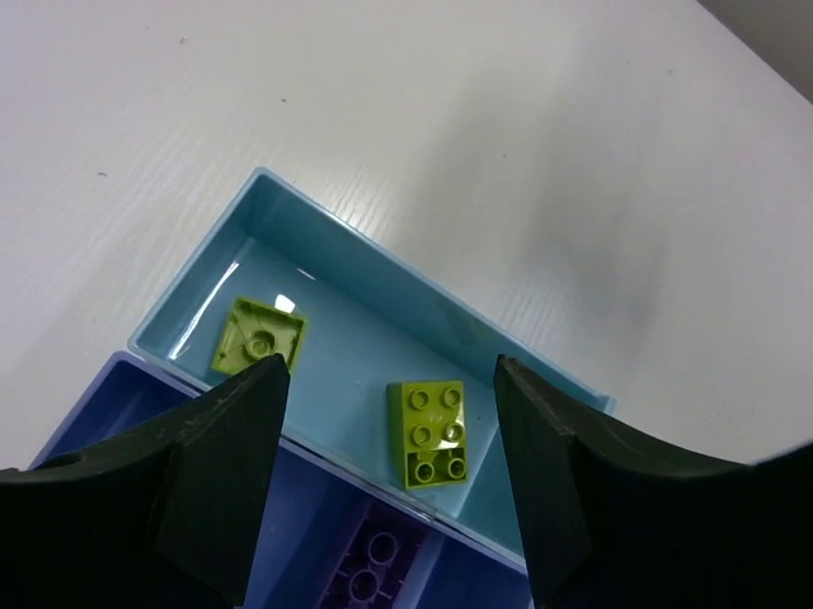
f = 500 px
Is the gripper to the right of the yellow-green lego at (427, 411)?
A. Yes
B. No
B. No
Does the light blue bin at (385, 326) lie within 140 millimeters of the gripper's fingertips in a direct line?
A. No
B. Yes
B. Yes
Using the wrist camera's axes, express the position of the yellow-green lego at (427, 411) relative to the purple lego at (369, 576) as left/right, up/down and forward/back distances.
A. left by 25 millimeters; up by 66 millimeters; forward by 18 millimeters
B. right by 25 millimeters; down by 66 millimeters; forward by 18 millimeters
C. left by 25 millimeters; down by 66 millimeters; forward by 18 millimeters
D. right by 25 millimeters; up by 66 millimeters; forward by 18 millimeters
D. right by 25 millimeters; up by 66 millimeters; forward by 18 millimeters
